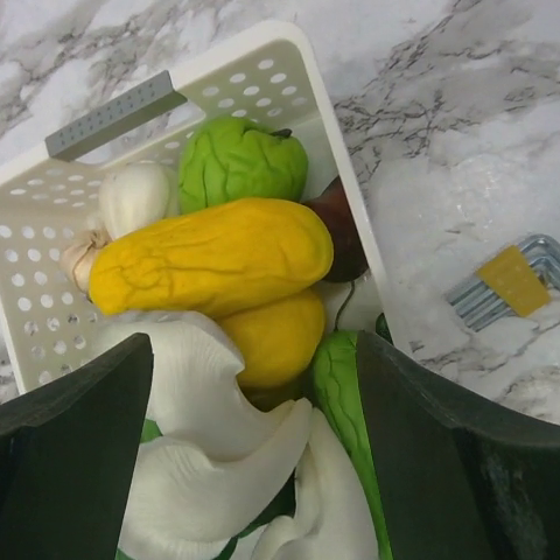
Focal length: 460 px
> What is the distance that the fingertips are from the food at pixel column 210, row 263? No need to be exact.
roughly 2in
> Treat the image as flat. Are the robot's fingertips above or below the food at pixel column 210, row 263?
below
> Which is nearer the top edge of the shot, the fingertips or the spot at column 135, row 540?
the fingertips
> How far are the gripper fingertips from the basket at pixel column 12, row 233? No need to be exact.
roughly 8in
